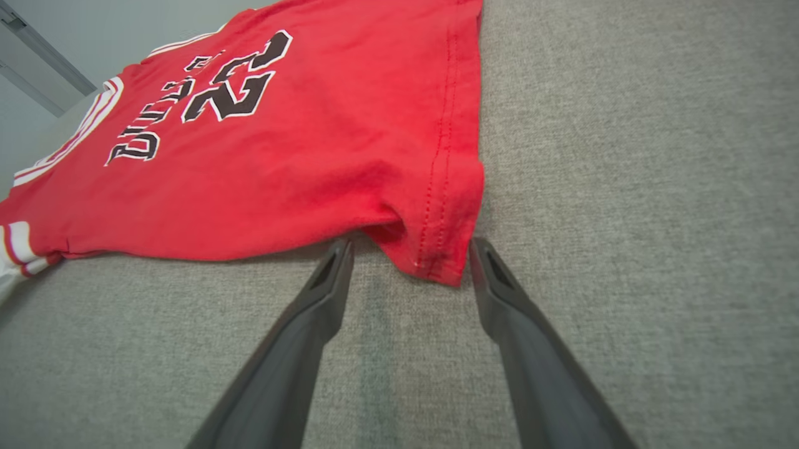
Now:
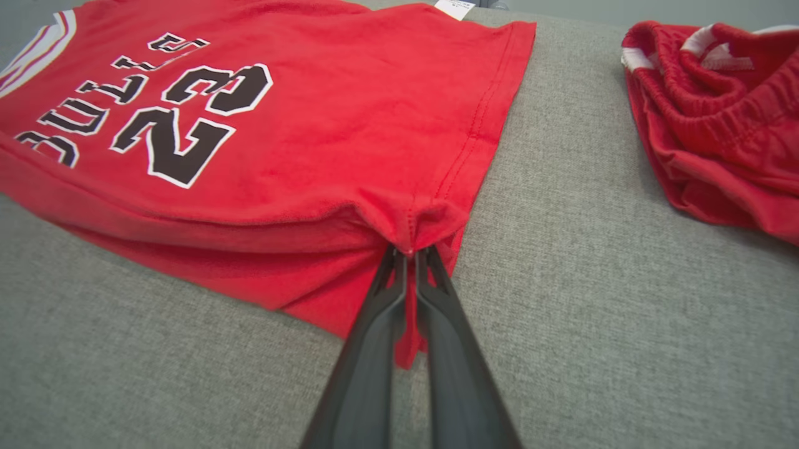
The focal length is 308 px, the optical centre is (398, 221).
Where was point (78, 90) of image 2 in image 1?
[142, 111]
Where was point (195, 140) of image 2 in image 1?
[247, 90]
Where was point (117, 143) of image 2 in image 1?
[187, 117]
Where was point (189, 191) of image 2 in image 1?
[255, 114]
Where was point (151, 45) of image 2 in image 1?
[186, 68]
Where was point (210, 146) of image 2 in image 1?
[260, 87]
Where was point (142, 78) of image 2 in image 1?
[191, 81]
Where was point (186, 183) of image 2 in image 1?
[250, 112]
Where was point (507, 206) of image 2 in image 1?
[506, 28]
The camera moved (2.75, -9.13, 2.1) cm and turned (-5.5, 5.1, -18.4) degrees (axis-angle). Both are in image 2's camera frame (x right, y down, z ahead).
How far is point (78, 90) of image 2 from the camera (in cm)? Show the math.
Same point in image 1: (142, 111)
Lens distortion: too large to triangulate
Depth ~ 19.5 cm
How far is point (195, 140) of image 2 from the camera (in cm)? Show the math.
Same point in image 1: (247, 90)
Lens distortion: small
Without the rotation = (247, 90) rotated by (5.5, -5.1, 18.4) degrees = (262, -4)
Shift in y = -4 - 140 = -144 px
Pixels from centre = -4 - 221 = -225 px
Depth = (focal length * move down - pixels from centre * move ahead) / shift = (308 * (-9.13) - (-225) * 2.1) / (-144) = (-2812.04 - (-472.5)) / (-144) = -2339.54 / (-144) = 16.2 cm
